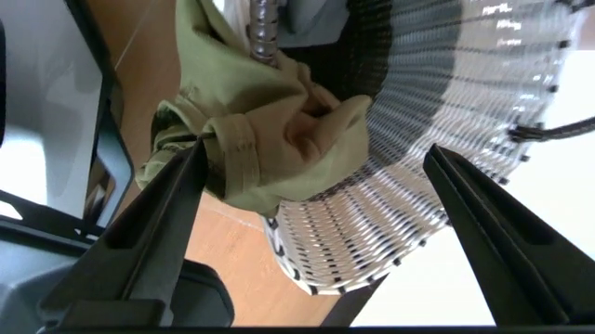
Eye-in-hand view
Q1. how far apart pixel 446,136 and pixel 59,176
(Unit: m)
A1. Approximately 0.540 metres

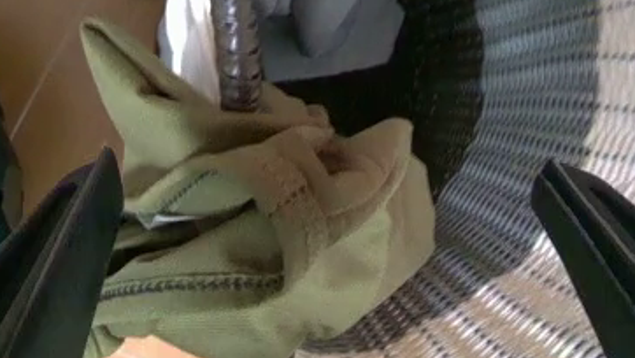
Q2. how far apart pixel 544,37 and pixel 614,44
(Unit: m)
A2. Approximately 0.088 metres

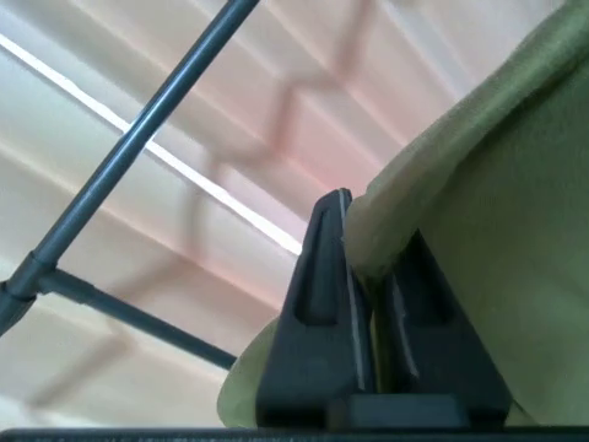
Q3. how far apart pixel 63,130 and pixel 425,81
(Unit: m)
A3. Approximately 0.544 metres

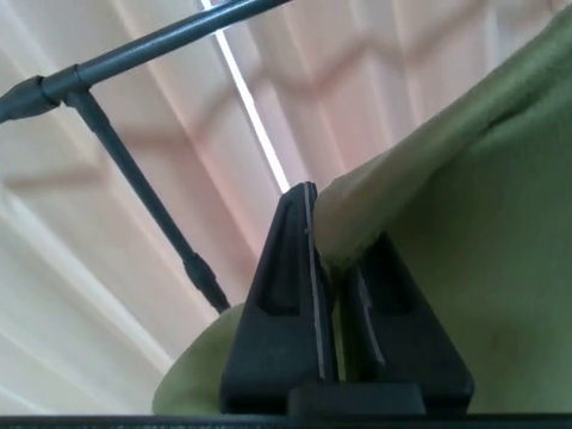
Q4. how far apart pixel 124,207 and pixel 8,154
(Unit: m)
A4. Approximately 0.188 metres

